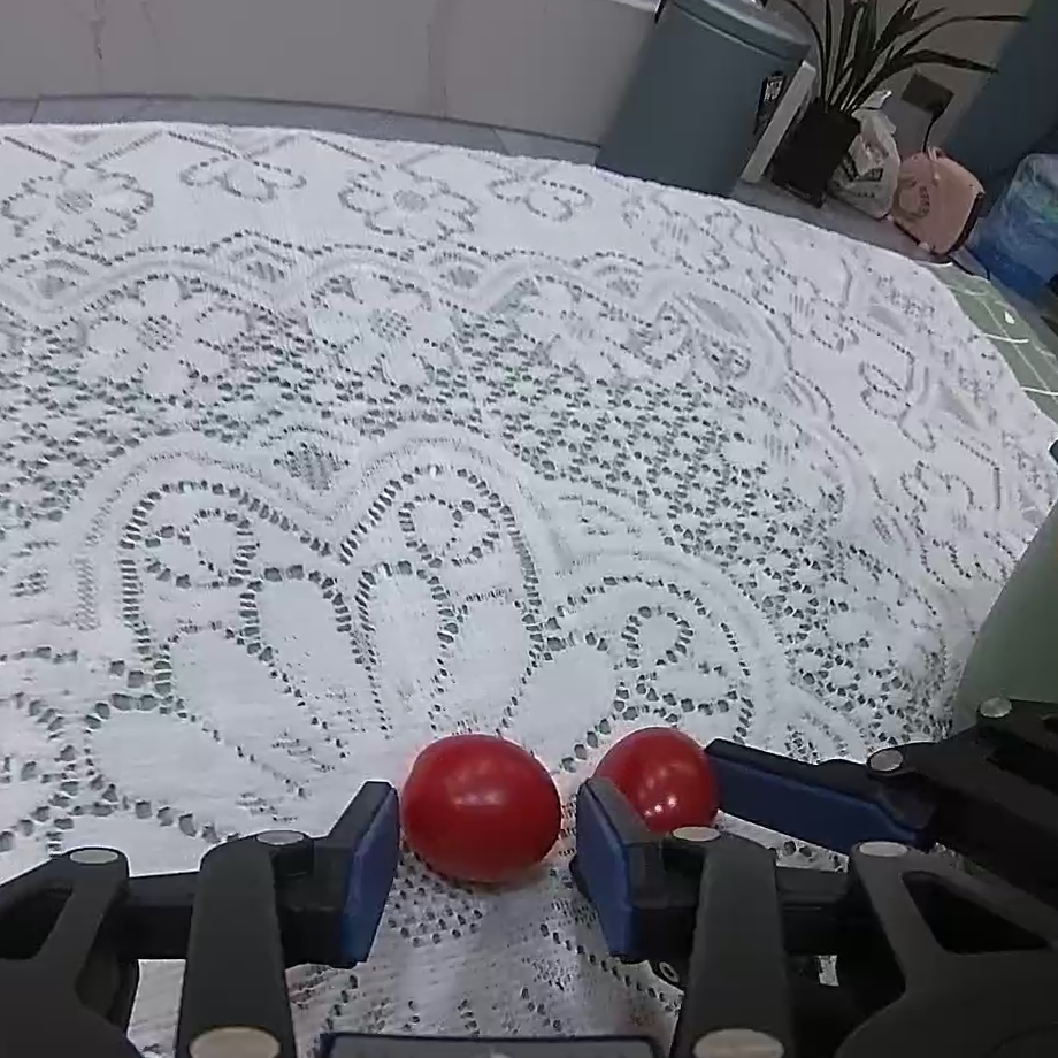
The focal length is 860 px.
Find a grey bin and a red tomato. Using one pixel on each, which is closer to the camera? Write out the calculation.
Grey bin: pixel (687, 116), depth ≈ 123.6 cm
Red tomato: pixel (482, 812), depth ≈ 16.4 cm
Depths: 16.4 < 123.6
Answer: red tomato
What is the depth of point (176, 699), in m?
0.181
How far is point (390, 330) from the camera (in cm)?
28.0
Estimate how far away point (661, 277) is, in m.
0.357
